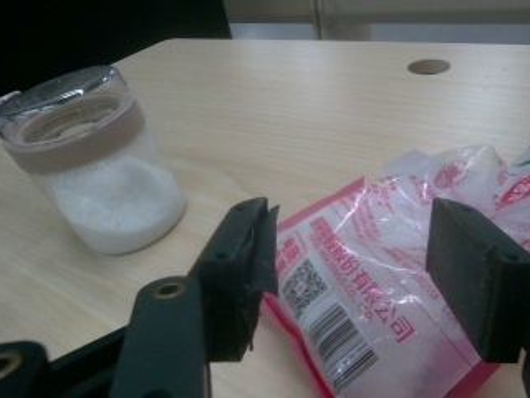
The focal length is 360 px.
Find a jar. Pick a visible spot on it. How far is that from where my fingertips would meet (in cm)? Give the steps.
Where the fingertips would meet: at (344, 220), depth ≈ 11.2 cm
Jar: at (72, 128), depth ≈ 21.7 cm
Ahead = object depth - fingertip depth = 21.7 - 11.2 = 10.5 cm
Right of the fingertips ≈ -15.7 cm
Down from the fingertips ≈ -4.9 cm
Straight-line distance = √(ahead² + right² + down²) = √(10.5² + (-15.7)² + (-4.9)²) = 19.5 cm
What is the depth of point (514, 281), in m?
0.07
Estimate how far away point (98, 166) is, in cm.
21.6
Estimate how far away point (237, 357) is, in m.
0.07
